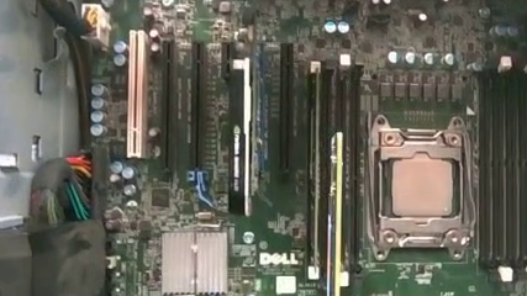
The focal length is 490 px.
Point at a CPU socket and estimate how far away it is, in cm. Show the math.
Position in the image: (420, 197)
Endpoints: (421, 130), (421, 247)
Size in the image = 247 - 130 = 117 px
Real size ≈ 8.3 cm
Depth = focal length · real size / size in the image = 490 · 8.3 / 117 = 34.8 cm
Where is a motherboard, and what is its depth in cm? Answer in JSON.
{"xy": [316, 175], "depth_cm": 34.5}
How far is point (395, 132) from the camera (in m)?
0.348
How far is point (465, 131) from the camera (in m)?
0.353
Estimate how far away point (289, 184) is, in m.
0.347
